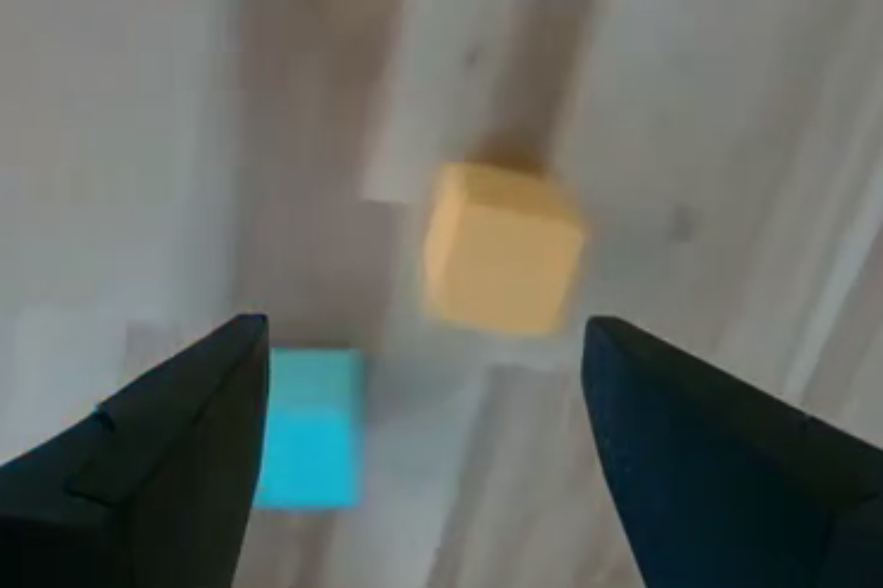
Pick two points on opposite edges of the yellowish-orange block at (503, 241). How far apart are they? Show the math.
Physical span ~ 4.1 cm
Opposite edges: (485, 329), (518, 171)
Span in pixels = sqrt((518 - 485)**2 + (329 - 171)**2) = 161 px
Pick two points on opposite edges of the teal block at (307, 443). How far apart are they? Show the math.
Physical span ~ 4.1 cm
Opposite edges: (304, 508), (312, 349)
Span in pixels = sqrt((312 - 304)**2 + (508 - 349)**2) = 159 px
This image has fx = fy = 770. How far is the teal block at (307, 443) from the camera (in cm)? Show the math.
Distance from the camera = focal length * physical span / span in pixels = 770 * 4.1 / 159 = 19.9 cm
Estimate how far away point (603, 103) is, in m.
0.189
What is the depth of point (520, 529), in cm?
23.7
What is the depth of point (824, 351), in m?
0.213
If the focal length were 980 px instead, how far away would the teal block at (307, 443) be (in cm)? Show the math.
Distance from the camera = focal length * physical span / span in pixels = 980 * 4.1 / 159 = 25.3 cm
